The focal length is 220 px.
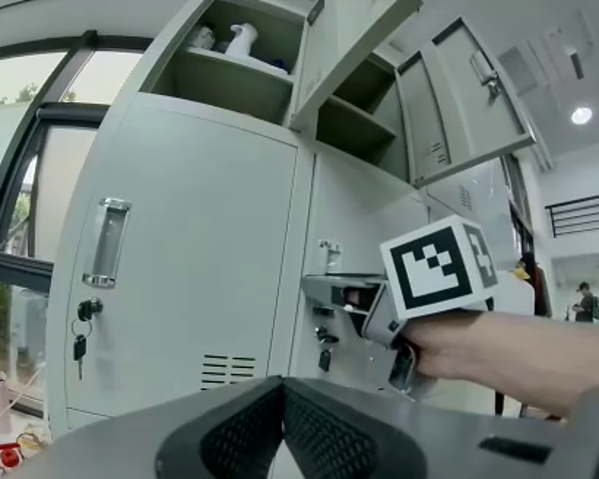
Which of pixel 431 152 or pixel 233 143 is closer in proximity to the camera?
pixel 233 143

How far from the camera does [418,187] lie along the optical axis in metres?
0.463

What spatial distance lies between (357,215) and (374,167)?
0.119 m

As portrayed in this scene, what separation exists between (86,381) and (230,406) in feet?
0.874

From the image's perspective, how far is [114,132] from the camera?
0.234 meters

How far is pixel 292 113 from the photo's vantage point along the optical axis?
0.356m

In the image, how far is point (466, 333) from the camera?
0.140 metres

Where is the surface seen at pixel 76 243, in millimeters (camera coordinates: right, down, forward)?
(-266, -4, 191)

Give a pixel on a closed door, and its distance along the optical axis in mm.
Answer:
(180,272), 242 mm

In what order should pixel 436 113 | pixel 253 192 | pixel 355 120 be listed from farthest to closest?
pixel 355 120 > pixel 436 113 > pixel 253 192

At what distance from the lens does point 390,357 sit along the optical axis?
185 mm

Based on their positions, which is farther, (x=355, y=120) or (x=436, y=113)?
(x=355, y=120)

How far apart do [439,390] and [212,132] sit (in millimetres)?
678

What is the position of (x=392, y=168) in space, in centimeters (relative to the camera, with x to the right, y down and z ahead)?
(24.4, -18.9, 56.0)

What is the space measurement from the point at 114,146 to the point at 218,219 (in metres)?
0.179

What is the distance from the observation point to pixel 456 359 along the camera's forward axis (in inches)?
5.77

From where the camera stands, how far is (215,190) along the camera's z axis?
28.0 cm

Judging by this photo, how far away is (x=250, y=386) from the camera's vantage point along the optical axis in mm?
90
